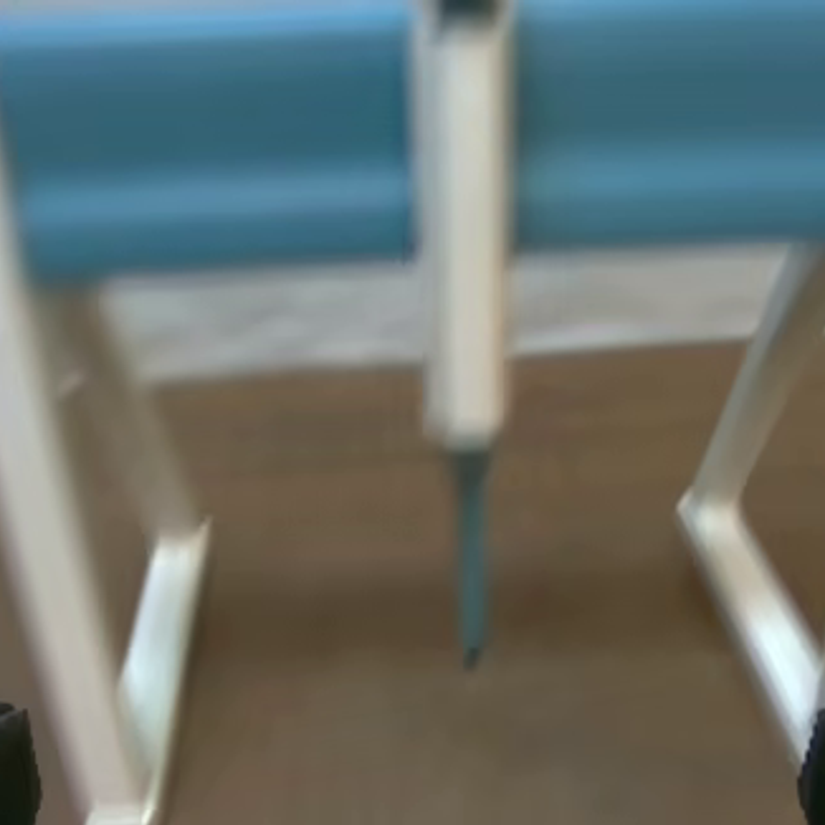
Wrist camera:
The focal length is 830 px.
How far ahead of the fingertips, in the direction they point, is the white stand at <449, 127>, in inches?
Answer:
6.2 inches.
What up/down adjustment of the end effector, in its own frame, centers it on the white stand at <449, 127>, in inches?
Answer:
Up 1.9 inches.
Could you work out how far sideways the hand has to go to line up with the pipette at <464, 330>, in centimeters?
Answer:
Right 1.0 centimeters.
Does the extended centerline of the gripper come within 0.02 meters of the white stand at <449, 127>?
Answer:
No.
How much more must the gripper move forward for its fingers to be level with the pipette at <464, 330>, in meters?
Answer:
0.145 meters.
